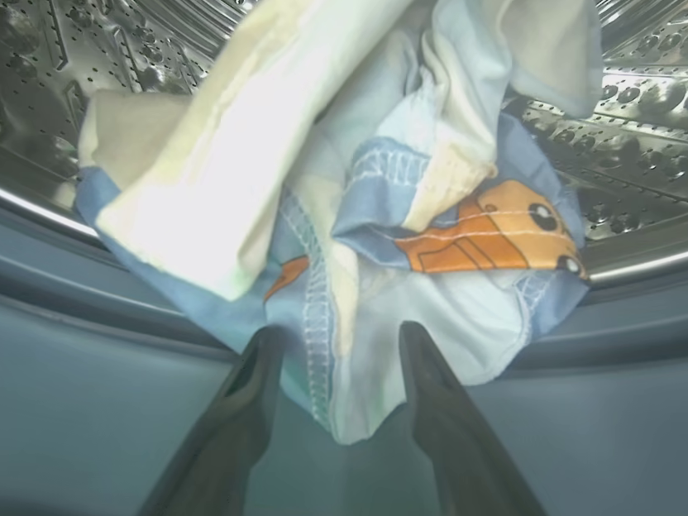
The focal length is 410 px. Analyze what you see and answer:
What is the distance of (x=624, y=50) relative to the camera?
0.265 m

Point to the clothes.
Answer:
[354,222]

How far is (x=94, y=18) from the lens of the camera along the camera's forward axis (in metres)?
0.255

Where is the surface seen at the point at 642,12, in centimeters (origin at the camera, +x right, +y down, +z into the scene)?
(19.6, -16.1, 25.3)

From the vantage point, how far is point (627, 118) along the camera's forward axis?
0.851ft

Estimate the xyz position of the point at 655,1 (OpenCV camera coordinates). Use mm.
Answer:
(199, -165, 246)

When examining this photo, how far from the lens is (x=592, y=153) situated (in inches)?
10.63

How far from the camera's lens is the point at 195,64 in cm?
30.9

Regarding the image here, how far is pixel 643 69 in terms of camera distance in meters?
0.256

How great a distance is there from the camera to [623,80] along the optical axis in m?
0.264

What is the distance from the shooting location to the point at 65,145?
8.93 inches
